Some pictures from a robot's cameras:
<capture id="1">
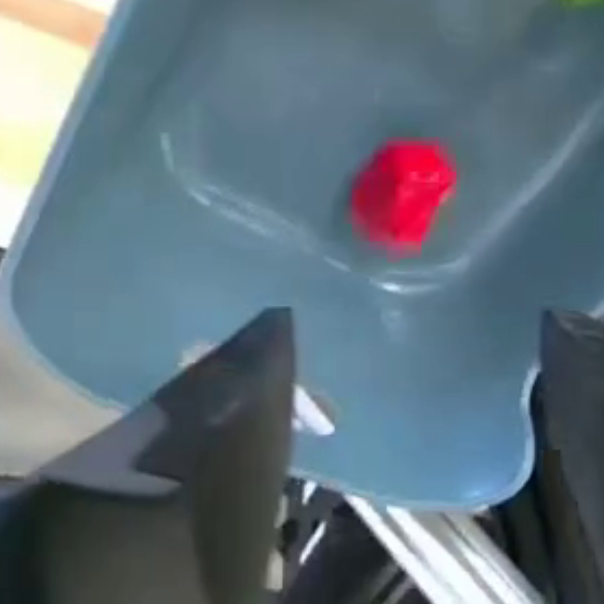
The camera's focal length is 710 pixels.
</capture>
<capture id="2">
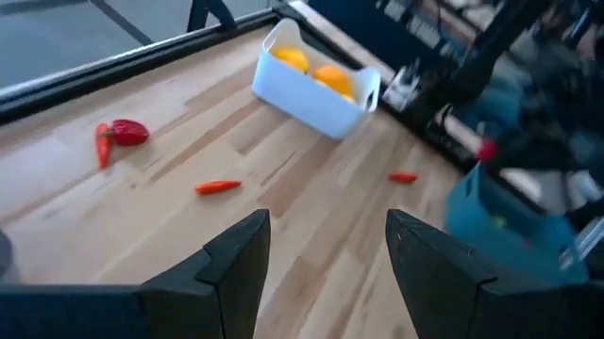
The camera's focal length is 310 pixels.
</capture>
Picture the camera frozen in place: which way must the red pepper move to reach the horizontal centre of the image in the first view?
left
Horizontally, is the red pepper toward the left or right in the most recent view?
left
